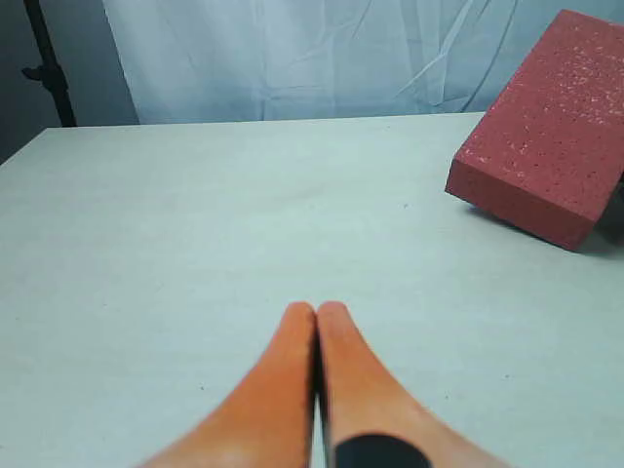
Which is nearer to us in this shot, point (98,65) or point (486,214)?
point (486,214)
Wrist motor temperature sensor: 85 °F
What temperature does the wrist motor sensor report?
The wrist motor sensor reports 85 °F.
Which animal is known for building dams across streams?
The beaver
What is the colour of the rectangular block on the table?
The block is dark red.
Please tell me whether point (115,148) or the bare table at pixel (196,215) is farther from the camera.
point (115,148)
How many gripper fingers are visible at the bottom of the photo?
Two fingers
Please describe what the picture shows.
The picture shows a gripper above a pale tabletop with a rectangular block on its right side, and a sheet hanging behind the table.
